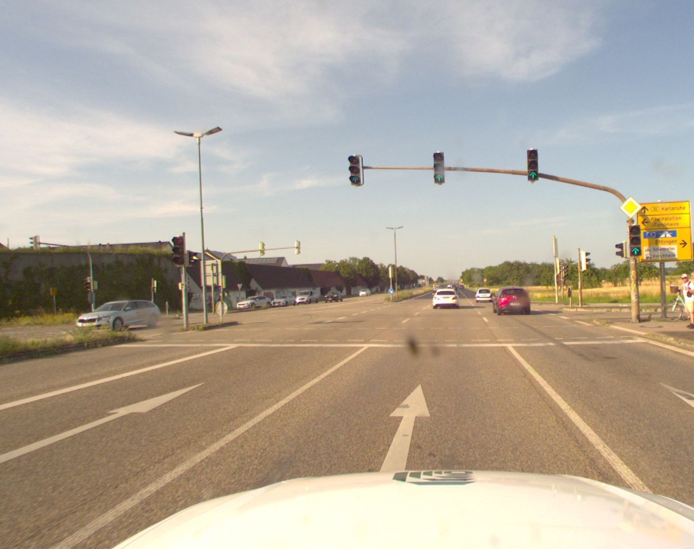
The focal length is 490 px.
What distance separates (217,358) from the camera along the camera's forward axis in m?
11.9

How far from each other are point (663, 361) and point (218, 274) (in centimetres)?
4179

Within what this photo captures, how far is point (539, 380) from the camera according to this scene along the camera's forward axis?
7777mm

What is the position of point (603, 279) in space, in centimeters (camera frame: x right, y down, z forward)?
(4098, 66, 7235)

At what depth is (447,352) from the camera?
38.3ft

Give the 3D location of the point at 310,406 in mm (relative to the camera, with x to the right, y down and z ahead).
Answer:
(-446, 1754, 6701)

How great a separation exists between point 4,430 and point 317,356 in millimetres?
6361

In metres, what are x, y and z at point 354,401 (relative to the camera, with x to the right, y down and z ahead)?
(0.15, 1.76, 6.93)

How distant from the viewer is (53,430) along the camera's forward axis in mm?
6063

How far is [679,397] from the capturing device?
19.8 ft

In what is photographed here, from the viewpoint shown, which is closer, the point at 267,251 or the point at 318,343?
the point at 318,343

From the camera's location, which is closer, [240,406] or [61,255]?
[240,406]

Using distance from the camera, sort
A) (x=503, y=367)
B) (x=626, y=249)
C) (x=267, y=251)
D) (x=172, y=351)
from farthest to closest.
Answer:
(x=267, y=251), (x=626, y=249), (x=172, y=351), (x=503, y=367)

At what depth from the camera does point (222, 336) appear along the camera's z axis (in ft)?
58.1

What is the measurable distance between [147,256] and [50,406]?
51863 millimetres

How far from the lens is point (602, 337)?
13.5 meters

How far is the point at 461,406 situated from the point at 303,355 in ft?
20.5

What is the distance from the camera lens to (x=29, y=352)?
13.0 m

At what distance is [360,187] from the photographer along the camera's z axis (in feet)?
63.7

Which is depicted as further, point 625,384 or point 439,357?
point 439,357

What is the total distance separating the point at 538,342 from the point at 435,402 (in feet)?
26.2

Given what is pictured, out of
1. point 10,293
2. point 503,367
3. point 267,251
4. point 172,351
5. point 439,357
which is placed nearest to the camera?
point 503,367

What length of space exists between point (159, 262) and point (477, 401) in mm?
55925
